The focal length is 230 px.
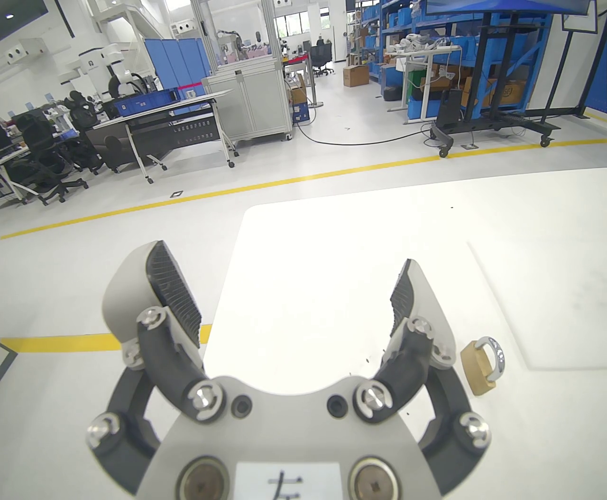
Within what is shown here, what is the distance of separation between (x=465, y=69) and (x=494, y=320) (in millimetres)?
3580

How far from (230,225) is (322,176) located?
102.7 centimetres

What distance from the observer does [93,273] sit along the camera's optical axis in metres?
1.705

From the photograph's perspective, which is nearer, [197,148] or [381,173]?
[381,173]

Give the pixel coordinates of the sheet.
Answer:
(545,308)

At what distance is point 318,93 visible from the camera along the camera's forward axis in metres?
5.493

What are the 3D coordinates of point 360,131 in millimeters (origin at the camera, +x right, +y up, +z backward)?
(873, 1585, -2973)

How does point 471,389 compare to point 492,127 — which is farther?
point 492,127

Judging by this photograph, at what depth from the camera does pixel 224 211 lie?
2025 mm

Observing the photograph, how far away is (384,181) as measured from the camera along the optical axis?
1943 mm

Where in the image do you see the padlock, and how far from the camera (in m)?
[480, 371], 0.208 m

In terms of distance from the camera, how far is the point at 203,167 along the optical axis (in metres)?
2.904

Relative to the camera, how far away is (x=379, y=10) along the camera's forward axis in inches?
185.21

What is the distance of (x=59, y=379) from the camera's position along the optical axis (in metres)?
1.082

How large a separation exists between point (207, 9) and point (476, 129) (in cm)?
350.8

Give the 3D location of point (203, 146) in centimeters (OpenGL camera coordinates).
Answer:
(-146.5, 167.4, -357.4)

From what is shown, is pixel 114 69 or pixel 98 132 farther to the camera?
pixel 98 132

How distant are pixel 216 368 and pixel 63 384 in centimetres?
144.4

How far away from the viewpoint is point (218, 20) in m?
2.750
